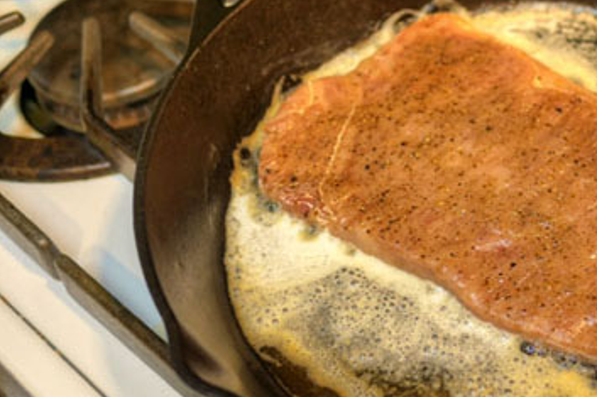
### In this image, is the gas burner cap located at (117, 54) narrower than 12 cm? (Y/N)
Y

### distance from camera to the steak located at (513, 201)? Reply in plain English.
It's 60.3 cm away.

### What's the as-the-crow-flies distance from the gas burner cap located at (117, 54) to the steak located at (513, 201)? Reply in plain English.
21.8 cm or so.

